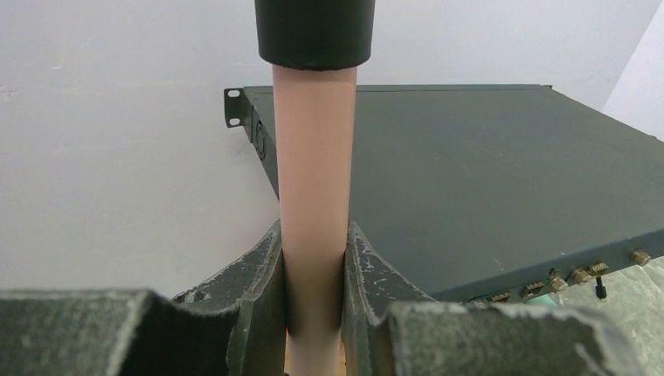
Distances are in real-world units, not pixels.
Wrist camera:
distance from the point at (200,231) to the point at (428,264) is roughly 39.7 cm
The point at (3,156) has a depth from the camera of 37.0 cm.
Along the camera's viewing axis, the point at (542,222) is 26.0 cm out.
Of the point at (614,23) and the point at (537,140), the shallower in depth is the point at (537,140).
